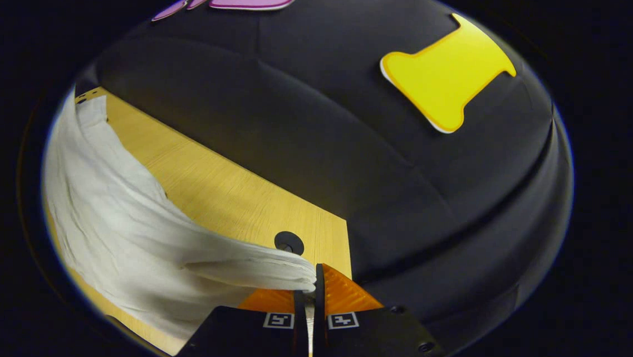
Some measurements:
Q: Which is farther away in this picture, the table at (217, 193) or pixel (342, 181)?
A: pixel (342, 181)
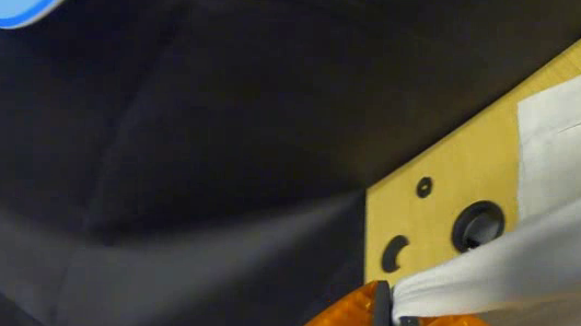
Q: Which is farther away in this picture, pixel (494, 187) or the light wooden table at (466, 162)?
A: light wooden table at (466, 162)
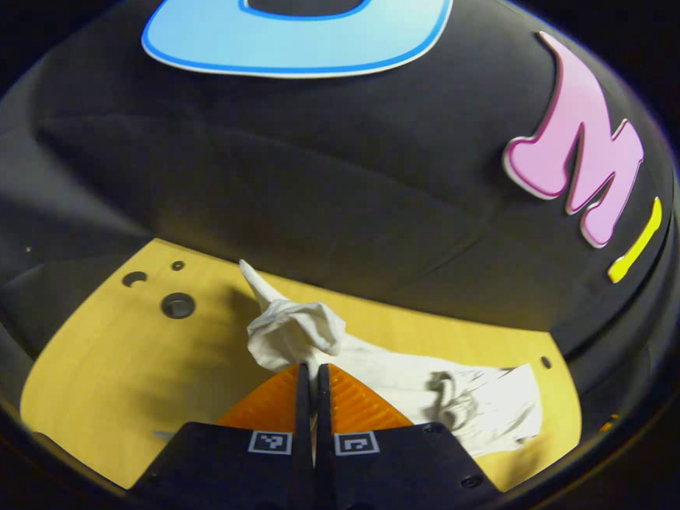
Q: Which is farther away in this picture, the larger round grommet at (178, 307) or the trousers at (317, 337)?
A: larger round grommet
